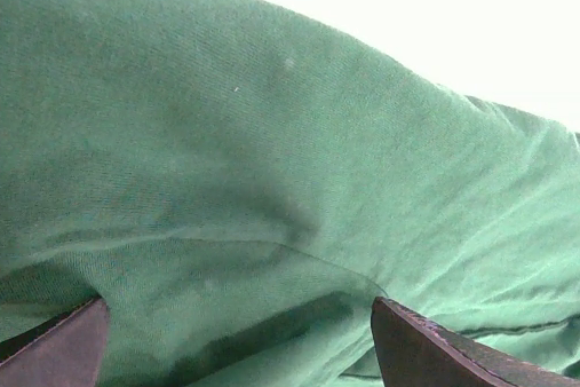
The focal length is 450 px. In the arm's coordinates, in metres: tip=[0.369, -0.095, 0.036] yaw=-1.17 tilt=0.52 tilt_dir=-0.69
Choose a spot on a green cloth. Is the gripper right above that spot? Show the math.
Green cloth: pixel (217, 145)
Spot straight below the gripper: (208, 278)
Gap right in the image ~ 0.002 m
Gap up in the image ~ 0.053 m
Image right, in the arm's axes = (cos(yaw), sin(yaw)) = (cos(-1.17), sin(-1.17)) = (0.390, -0.921)
Image up, in the arm's axes = (-sin(yaw), cos(yaw)) = (0.921, 0.390)
Move = gap right * image right + gap up * image up = 0.002 * (0.390, -0.921) + 0.053 * (0.921, 0.390) = (0.050, 0.019) m
New position = tip + move = (0.369, -0.095) + (0.050, 0.019) = (0.419, -0.076) m
Distance to move = sqrt(0.050**2 + 0.019**2) = 0.053 m
Lined up (within 0.02 m)? 0.053 >= 0.02, so no
